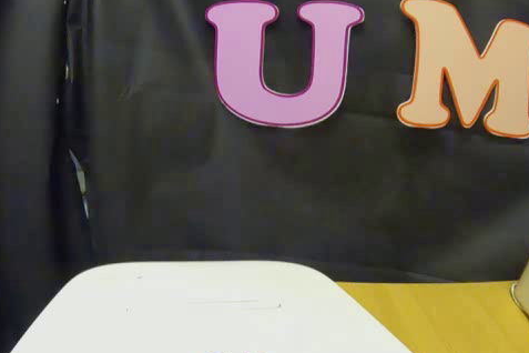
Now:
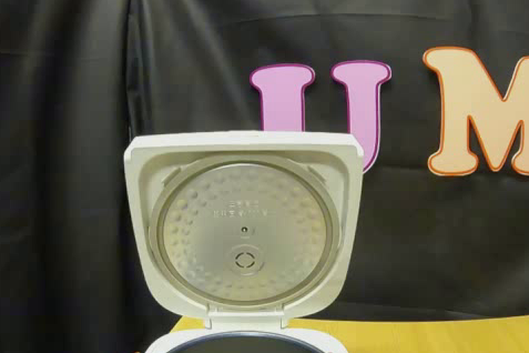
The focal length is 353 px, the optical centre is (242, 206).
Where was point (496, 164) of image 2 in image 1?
[468, 121]
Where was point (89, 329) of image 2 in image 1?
[19, 290]
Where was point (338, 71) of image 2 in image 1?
[306, 10]
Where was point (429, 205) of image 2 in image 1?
[396, 157]
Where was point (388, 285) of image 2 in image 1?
[350, 241]
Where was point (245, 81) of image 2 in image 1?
[200, 17]
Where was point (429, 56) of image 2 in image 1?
[407, 3]
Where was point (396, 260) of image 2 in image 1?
[356, 216]
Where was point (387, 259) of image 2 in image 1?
[347, 215]
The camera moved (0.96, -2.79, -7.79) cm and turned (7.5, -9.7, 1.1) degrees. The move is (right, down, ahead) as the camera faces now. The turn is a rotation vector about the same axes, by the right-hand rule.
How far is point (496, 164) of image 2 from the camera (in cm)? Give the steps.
In image 1: (468, 121)
Lens distortion: too large to triangulate
Estimated depth ≈ 58.9 cm
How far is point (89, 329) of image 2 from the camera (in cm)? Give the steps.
In image 1: (19, 290)
Lens distortion: too large to triangulate
Estimated depth ≈ 70.5 cm
